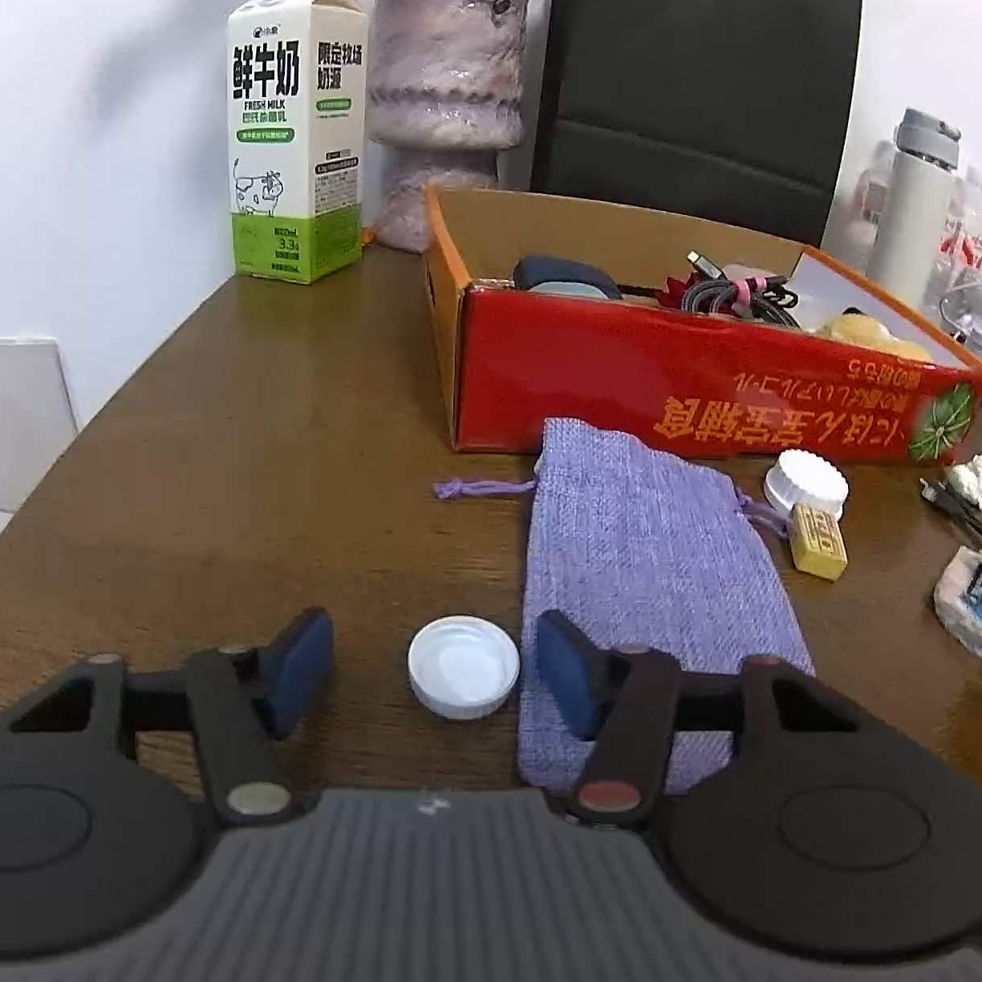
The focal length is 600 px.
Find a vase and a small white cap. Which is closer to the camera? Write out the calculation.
Vase: at (444, 100), depth ≈ 38.7 cm
Small white cap: at (463, 665), depth ≈ 15.6 cm
Comparison: 15.6 < 38.7
Closer: small white cap
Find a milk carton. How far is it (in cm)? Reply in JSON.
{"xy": [294, 131], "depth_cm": 33.8}
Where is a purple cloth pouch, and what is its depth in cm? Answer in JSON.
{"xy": [651, 581], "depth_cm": 18.6}
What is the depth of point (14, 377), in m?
0.698
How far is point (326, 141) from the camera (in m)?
0.355
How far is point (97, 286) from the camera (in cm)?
62.6
